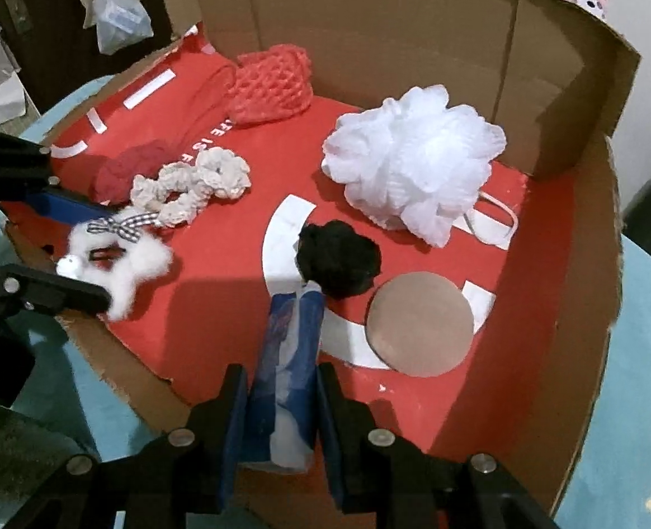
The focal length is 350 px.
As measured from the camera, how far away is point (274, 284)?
0.178 m

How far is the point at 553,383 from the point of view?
0.102 m

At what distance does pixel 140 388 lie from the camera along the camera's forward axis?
0.397 ft

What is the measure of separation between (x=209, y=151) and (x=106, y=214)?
0.077 m

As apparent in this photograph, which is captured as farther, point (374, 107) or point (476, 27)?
point (374, 107)

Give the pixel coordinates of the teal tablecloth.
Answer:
[642, 401]

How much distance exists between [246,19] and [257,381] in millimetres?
297

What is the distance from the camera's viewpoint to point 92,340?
0.129 meters

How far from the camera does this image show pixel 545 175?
0.212 metres

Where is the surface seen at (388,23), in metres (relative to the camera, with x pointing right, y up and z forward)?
(0.050, 0.170, 0.196)

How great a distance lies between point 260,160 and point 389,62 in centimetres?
12.4

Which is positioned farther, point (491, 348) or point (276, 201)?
point (276, 201)

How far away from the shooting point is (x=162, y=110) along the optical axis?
0.850 ft

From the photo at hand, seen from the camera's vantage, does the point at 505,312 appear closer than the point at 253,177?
Yes

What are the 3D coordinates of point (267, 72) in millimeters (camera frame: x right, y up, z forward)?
(-39, 147, 230)

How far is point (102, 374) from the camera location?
0.112m

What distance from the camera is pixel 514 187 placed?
21.6 cm

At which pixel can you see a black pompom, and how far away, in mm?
[336, 259], 154 mm

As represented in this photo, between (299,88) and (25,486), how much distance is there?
0.294 metres
